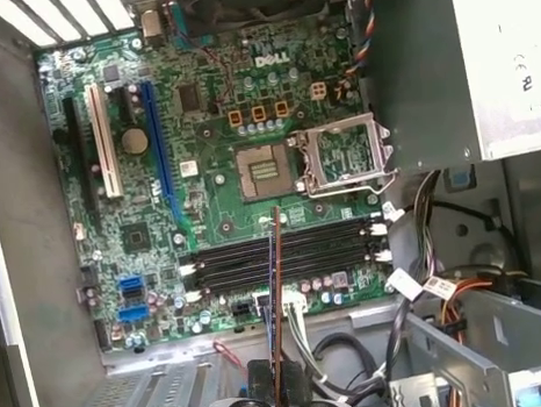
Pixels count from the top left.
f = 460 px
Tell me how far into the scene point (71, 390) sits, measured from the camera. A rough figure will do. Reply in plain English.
29 cm or so.
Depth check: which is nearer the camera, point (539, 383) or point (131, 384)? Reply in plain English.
I'd say point (539, 383).
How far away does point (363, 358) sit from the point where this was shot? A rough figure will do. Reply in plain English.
Close to 38 cm.
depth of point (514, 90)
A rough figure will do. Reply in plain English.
About 23 cm.
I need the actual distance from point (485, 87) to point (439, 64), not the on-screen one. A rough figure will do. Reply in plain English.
Estimated: 3 cm.
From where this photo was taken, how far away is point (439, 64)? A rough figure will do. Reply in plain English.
Estimated at 25 cm.
